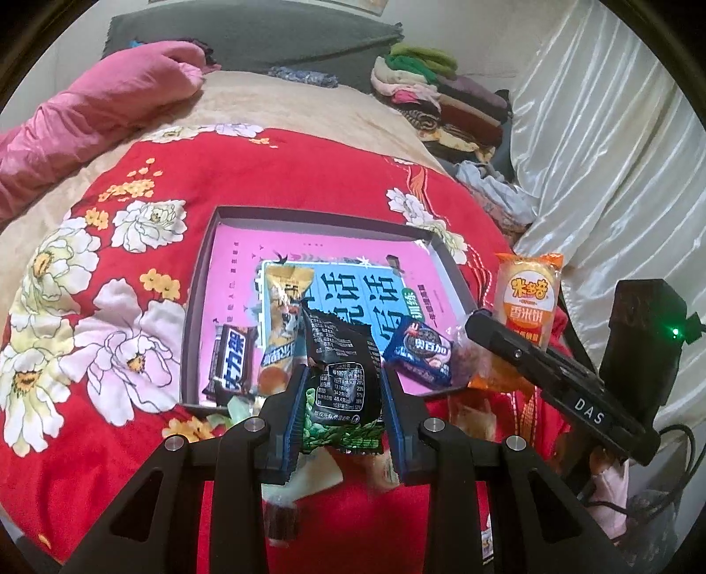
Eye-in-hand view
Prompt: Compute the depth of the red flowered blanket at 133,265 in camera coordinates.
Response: Roughly 20.3 centimeters.

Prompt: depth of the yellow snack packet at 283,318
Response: Roughly 20.2 centimeters.

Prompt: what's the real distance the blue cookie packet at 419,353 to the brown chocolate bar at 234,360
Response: Roughly 16.3 centimeters.

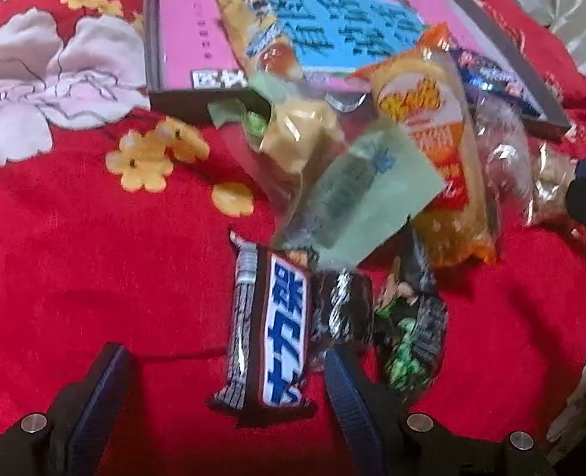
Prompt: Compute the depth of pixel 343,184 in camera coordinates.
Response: Roughly 14.5 centimeters.

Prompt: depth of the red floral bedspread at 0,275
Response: Roughly 11.1 centimeters.

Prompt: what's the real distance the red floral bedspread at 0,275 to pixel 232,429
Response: Roughly 10.9 centimeters.

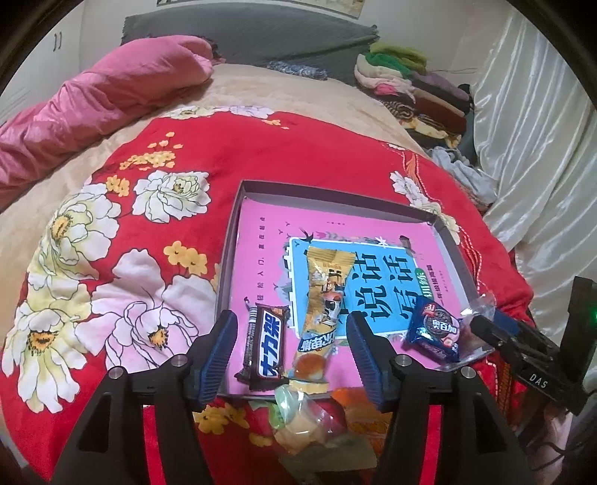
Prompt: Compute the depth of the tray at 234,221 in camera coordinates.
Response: Roughly 23.2 centimeters.

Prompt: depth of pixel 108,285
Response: Roughly 17.6 centimeters.

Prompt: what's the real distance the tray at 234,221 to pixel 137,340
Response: Roughly 14.9 centimeters.

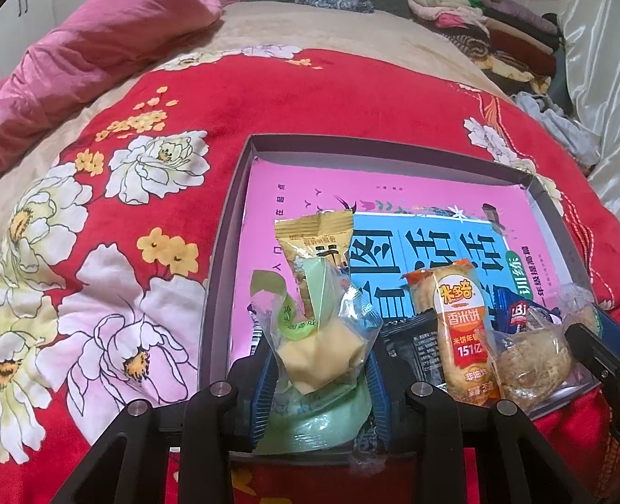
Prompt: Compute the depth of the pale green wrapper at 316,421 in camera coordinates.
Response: Roughly 9.9 centimeters.

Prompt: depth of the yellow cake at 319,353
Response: Roughly 9.1 centimeters.

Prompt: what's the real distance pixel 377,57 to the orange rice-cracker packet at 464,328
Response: Roughly 59.8 centimeters.

